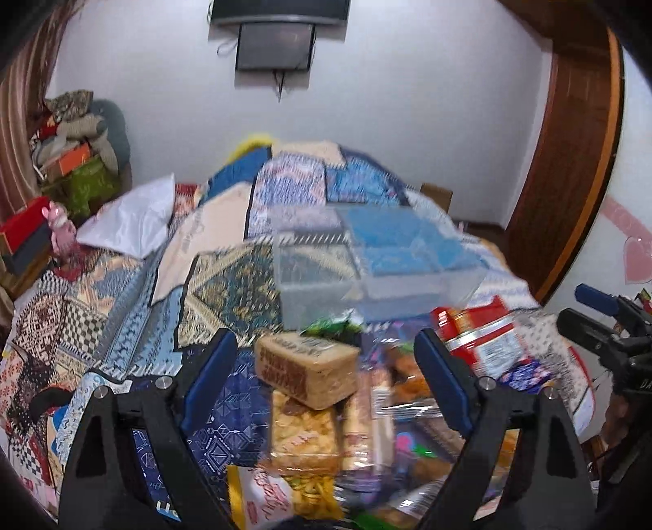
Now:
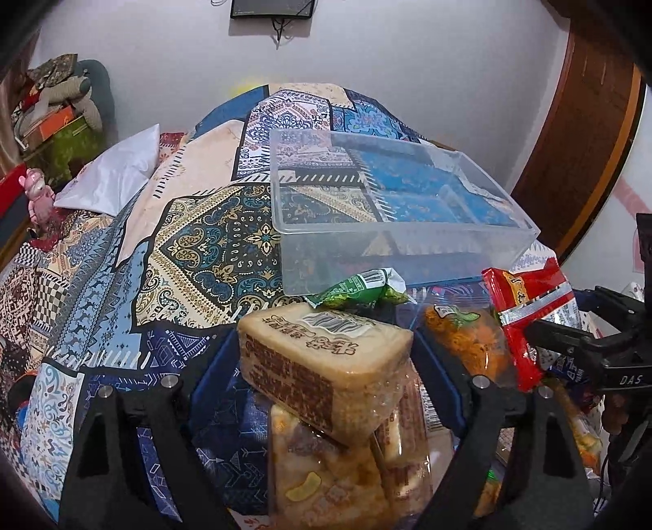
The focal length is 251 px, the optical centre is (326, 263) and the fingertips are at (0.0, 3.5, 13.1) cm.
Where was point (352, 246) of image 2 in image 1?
[333, 294]
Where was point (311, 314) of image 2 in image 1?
[298, 338]
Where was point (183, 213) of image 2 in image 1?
[208, 266]
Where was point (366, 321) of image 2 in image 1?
[334, 342]
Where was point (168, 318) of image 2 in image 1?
[204, 342]
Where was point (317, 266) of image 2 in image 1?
[306, 309]
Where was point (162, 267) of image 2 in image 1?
[196, 307]
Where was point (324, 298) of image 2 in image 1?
[307, 328]
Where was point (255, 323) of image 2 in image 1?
[265, 341]
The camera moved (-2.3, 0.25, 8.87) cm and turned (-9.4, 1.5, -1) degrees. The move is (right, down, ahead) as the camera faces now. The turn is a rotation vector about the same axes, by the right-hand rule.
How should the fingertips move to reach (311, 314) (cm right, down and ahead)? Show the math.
Match in image 1: (298, 338)
Lens distortion: small
Without the rotation = (298, 338) rotated by (9.4, -1.5, 1) degrees = (291, 295)
Shift in x = 291 - 311 = -20 px
Pixels from centre = 291 - 326 = -35 px
Depth = (focal length * move right - pixels from centre * move ahead) / shift = (251 * (-2.3) - (-35) * 8.87) / (-20) = (-577.3 - (-310.45)) / (-20) = -266.85 / (-20) = 13.3 cm
Right of the camera = (x - centre x) * depth / focal length = (311 - 326) * 13.3 / 251 = -0.8 cm
Down from the camera = (y - centre y) * depth / focal length = (314 - 263) * 13.3 / 251 = 2.7 cm
Offset = (right, down, depth) - fingertips = (-0.8, 2.7, 13.3) - (0.0, 3.5, 13.1) = (-0.8, -0.8, 0.2) cm
Between the fingers? yes
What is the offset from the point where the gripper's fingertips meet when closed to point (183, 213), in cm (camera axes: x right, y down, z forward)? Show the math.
Match in image 1: (208, 266)
Lens distortion: too large to triangulate
Depth by eye: about 24.2 cm
Right of the camera: about -15.9 cm
Down from the camera: about -5.6 cm
Offset = (right, down, depth) - fingertips = (-15.9, -5.6, 24.2) - (0.0, 3.5, 13.1) = (-15.9, -9.1, 11.1) cm
Between the fingers? no
